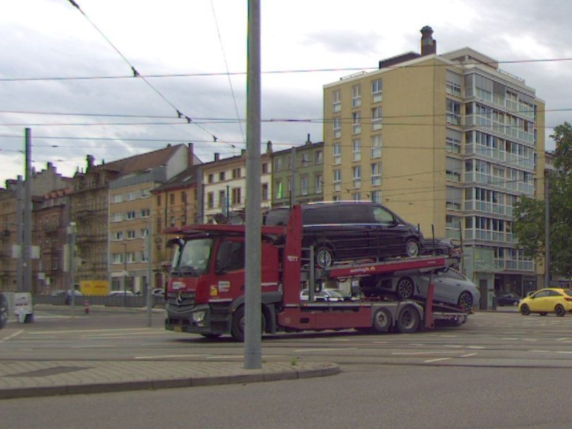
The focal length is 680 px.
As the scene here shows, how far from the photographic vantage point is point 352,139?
7291 cm

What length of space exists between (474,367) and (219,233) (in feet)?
31.0

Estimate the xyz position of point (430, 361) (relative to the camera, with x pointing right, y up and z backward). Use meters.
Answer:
(2.29, -2.27, -10.72)

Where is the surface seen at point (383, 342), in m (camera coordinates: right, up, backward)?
(2.02, -2.59, -14.29)

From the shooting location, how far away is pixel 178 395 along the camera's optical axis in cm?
825

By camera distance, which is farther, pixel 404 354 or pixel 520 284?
pixel 520 284

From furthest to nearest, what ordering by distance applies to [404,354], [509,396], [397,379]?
[404,354], [397,379], [509,396]

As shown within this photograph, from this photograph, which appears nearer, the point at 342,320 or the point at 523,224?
the point at 342,320

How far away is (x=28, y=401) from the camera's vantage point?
8135 mm

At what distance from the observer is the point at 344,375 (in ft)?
31.4

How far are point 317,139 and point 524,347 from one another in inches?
2551

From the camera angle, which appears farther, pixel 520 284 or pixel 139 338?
pixel 520 284

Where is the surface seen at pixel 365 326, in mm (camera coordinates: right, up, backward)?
(2335, -3212, -20476)

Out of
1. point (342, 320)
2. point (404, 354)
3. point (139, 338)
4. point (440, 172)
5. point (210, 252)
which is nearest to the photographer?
point (404, 354)

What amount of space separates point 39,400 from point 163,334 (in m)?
9.52

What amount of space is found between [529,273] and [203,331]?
63.0 m

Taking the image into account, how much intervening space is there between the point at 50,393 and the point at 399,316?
45.5ft

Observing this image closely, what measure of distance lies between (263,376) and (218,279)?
8.56m

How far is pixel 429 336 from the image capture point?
51.7 feet

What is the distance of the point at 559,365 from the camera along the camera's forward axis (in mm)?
10157

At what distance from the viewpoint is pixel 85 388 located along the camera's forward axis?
8850 mm

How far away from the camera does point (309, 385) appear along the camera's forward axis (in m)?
8.68

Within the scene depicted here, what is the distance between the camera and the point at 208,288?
17.9 metres
